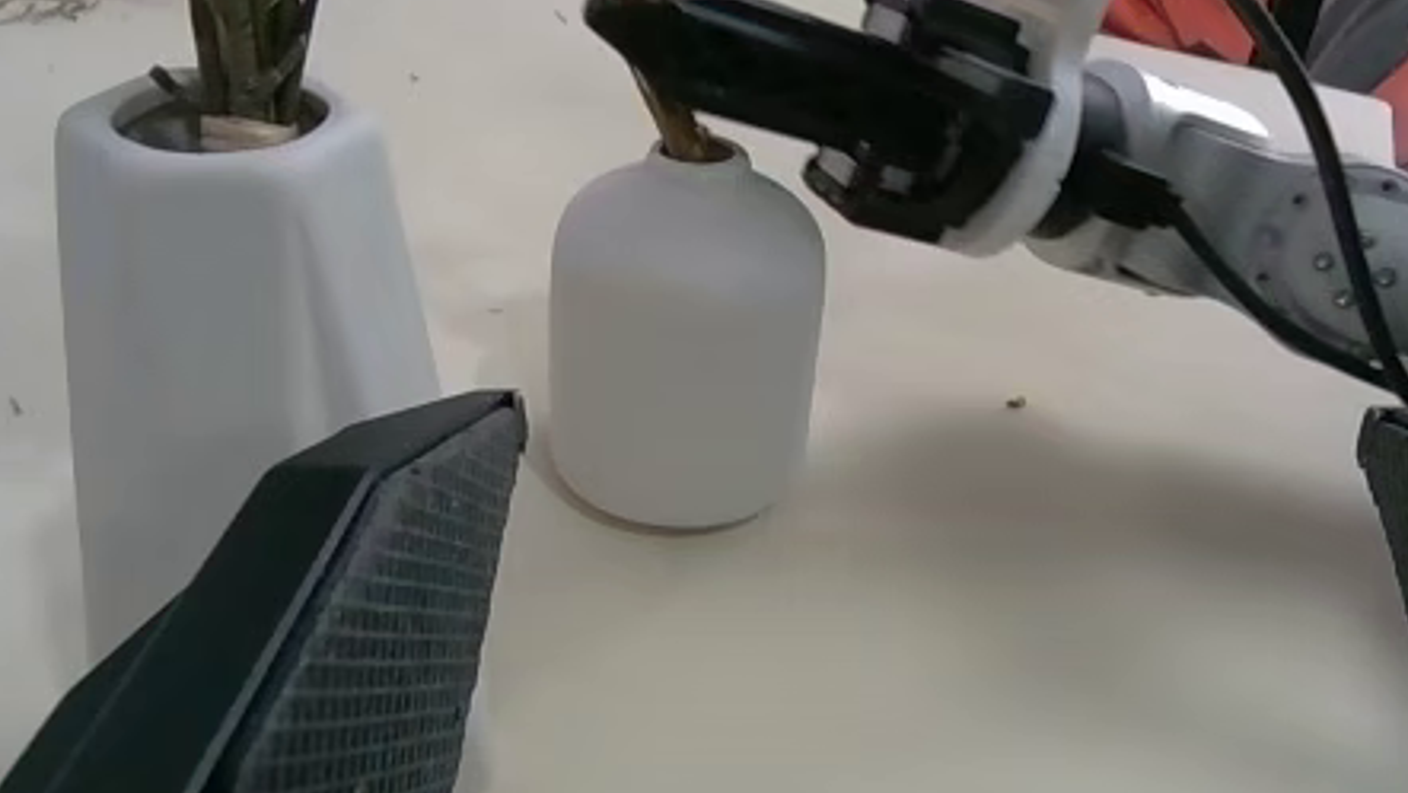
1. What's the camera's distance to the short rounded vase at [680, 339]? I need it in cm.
approximately 30.8cm
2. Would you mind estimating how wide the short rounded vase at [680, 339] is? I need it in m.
approximately 0.070m
